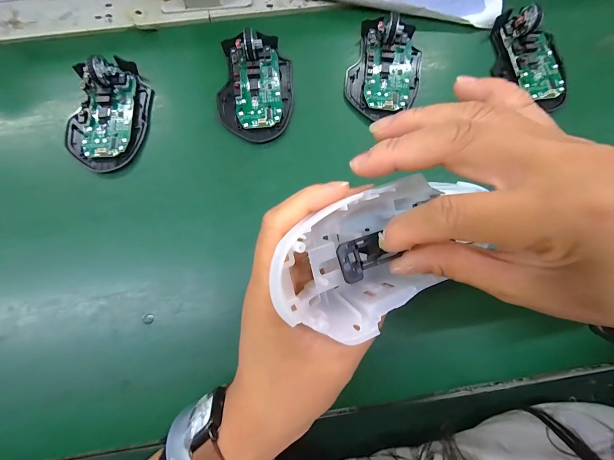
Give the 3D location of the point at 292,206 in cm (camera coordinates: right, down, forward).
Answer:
(-0.7, -1.1, 12.9)

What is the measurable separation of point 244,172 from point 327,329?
190 mm

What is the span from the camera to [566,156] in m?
0.096

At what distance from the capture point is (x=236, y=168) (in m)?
0.271

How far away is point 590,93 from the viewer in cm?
35.1

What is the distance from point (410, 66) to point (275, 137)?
15.7 cm

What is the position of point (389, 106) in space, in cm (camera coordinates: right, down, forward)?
(8.1, -12.2, 27.3)

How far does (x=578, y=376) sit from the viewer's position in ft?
0.772

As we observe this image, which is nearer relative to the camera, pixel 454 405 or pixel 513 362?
pixel 454 405

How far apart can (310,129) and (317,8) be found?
0.147 m

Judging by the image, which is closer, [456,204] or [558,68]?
[456,204]

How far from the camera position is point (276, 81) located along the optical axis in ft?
0.913

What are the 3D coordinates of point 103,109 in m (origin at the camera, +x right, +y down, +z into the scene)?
(-0.194, -0.115, 0.265)

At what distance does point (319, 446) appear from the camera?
214 mm

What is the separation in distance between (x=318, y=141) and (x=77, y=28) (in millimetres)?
286

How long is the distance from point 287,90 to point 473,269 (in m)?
0.243

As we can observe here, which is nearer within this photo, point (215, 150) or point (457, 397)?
point (457, 397)

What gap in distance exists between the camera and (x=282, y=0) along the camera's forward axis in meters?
0.307

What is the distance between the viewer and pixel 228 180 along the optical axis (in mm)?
269

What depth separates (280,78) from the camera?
0.282 metres

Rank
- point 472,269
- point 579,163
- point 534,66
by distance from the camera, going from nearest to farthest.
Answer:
point 579,163 → point 472,269 → point 534,66

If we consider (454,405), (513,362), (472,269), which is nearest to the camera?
(472,269)

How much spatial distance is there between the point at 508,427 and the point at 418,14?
1.253 feet
